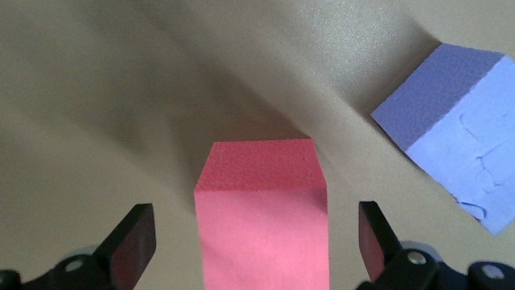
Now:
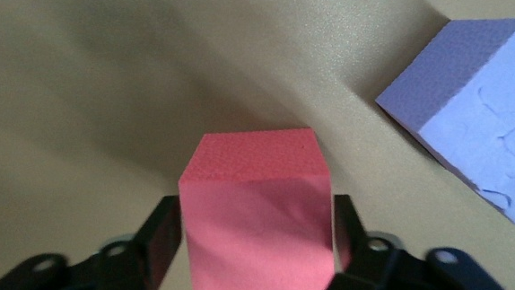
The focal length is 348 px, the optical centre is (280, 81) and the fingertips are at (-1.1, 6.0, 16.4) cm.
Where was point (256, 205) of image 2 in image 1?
[262, 213]
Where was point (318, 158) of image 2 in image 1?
[317, 170]
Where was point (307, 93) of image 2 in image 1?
[307, 106]
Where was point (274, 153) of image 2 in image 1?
[278, 164]
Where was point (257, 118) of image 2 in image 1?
[260, 122]
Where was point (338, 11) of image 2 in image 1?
[339, 33]
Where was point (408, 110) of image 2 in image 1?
[399, 130]
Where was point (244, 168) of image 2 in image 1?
[251, 179]
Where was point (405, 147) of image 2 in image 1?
[397, 157]
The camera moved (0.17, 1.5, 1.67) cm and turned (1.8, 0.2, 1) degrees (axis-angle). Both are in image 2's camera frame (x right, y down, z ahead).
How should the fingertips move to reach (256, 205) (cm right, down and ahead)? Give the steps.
Same point in image 1: (262, 213)
Lens distortion: small
Without the rotation = (262, 213) rotated by (-1.8, -0.2, -1) degrees = (263, 226)
Parallax in y = 226 − 205 = 21 px
Pixels from centre = 226 − 81 = 145 px
Depth = (focal length × move down − pixels from centre × move ahead) / parallax = (348 × 1.5 − 145 × 1.67) / 21 = (522 − 242.15) / 21 = 279.85 / 21 = 13.3 cm
Right of the camera = (x − centre x) × depth / focal length = (256 − 280) × 13.3 / 348 = -0.9 cm
Down from the camera = (y − centre y) × depth / focal length = (205 − 81) × 13.3 / 348 = 4.7 cm
Offset = (right, down, depth) − fingertips = (-0.9, 4.7, 13.3) − (-1.1, 6.0, 16.4) = (0.2, -1.3, -3.1) cm
Between the fingers? maybe
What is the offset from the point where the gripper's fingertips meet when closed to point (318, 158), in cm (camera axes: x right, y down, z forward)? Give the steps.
Same point in image 1: (317, 170)
Lens distortion: small
Without the rotation = (317, 170) rotated by (-1.8, -0.2, -1) degrees = (318, 181)
Parallax in y = 181 − 158 = 23 px
Pixels from centre = 181 − 81 = 100 px
Depth = (focal length × move down − pixels from centre × move ahead) / parallax = (348 × 1.5 − 100 × 1.67) / 23 = (522 − 167) / 23 = 355 / 23 = 15.4 cm
Right of the camera = (x − centre x) × depth / focal length = (318 − 280) × 15.4 / 348 = 1.7 cm
Down from the camera = (y − centre y) × depth / focal length = (158 − 81) × 15.4 / 348 = 3.4 cm
Offset = (right, down, depth) − fingertips = (1.7, 3.4, 15.4) − (-1.1, 6.0, 16.4) = (2.8, -2.6, -1.0) cm
Between the fingers? no
